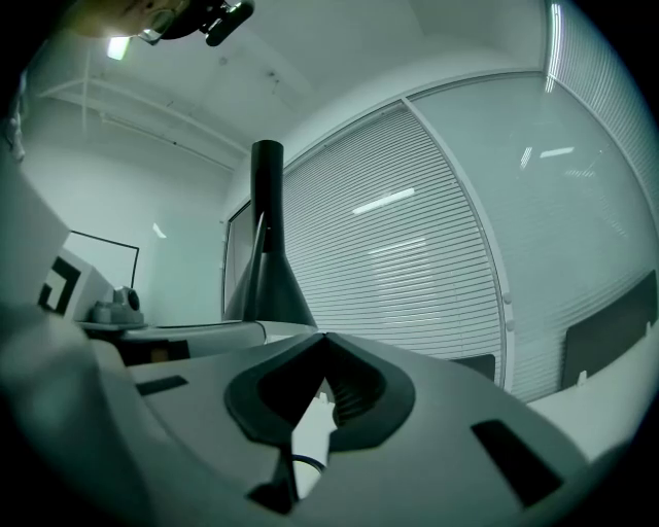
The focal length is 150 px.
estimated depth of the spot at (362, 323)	62 centimetres
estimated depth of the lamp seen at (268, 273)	18 centimetres
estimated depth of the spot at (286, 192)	109 centimetres
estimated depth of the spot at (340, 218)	77 centimetres
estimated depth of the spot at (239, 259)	188 centimetres
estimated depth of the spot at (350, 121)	82 centimetres
